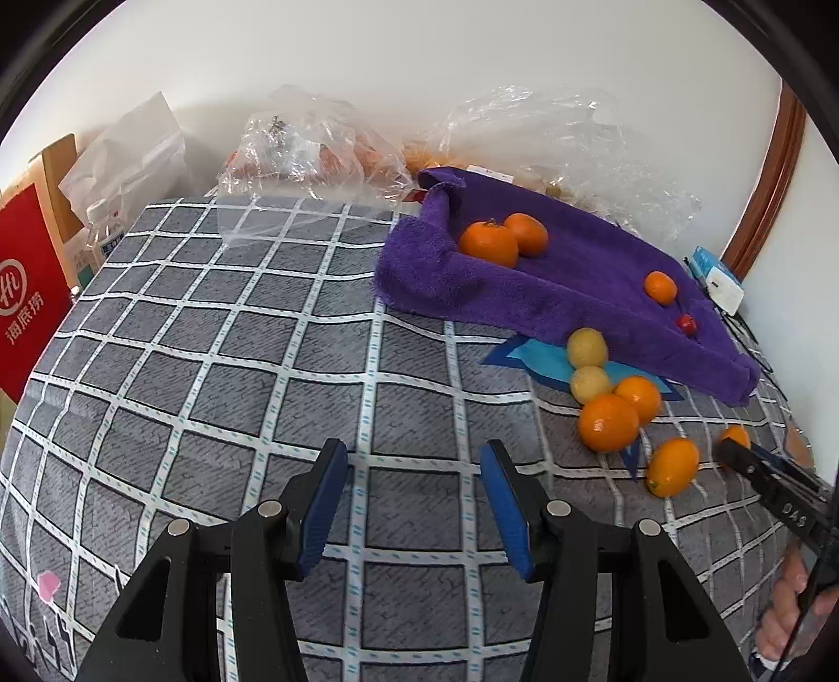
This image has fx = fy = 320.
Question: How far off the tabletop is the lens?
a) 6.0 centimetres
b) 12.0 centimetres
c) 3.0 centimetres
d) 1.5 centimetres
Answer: b

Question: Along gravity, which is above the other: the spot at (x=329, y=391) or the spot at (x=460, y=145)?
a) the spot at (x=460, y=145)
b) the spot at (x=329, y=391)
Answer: a

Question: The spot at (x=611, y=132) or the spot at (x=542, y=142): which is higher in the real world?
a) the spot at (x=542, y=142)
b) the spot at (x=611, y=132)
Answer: b

